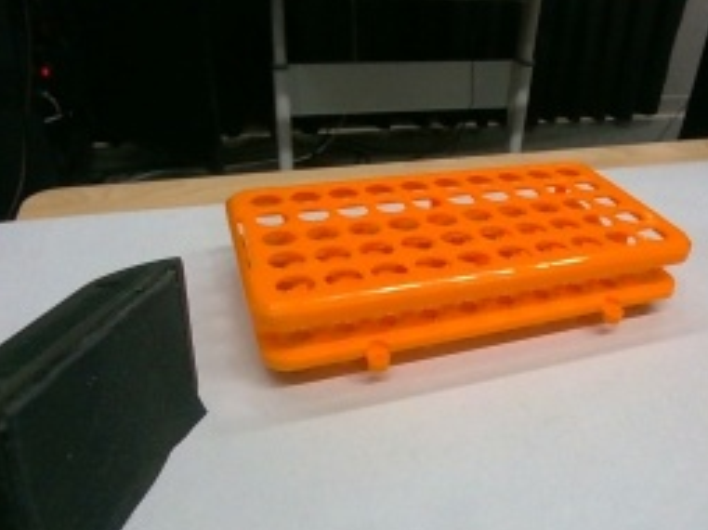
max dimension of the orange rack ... 237 mm
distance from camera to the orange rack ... 302 mm
